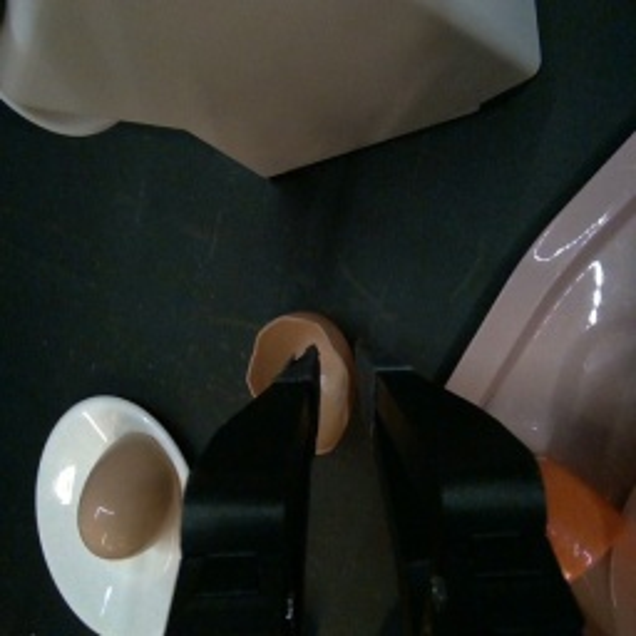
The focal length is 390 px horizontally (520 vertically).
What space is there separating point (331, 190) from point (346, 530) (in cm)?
10.8

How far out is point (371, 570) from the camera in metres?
0.166

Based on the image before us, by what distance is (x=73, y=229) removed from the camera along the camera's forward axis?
19.3 centimetres

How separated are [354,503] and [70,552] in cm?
15.3

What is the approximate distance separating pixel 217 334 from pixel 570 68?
15.5 centimetres

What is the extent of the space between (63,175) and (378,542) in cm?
19.8

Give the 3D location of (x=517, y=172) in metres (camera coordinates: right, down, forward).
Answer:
(0.071, -0.038, 0.139)

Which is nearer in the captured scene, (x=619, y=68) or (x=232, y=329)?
(x=619, y=68)

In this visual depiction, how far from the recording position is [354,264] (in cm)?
15.6

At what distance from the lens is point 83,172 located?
188 mm

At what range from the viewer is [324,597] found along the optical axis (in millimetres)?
174

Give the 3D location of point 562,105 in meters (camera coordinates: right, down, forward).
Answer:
(0.084, -0.054, 0.133)

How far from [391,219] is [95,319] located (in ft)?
0.496

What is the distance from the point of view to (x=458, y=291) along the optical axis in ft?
0.482

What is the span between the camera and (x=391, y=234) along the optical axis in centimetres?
15.1

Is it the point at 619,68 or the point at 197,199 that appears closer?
the point at 619,68

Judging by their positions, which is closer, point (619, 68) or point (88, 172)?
point (619, 68)

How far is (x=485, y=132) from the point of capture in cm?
14.0

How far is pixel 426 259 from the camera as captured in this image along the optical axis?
149 mm

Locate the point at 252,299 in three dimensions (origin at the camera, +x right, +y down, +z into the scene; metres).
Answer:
(-0.029, -0.005, 0.169)

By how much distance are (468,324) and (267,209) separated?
0.087 meters
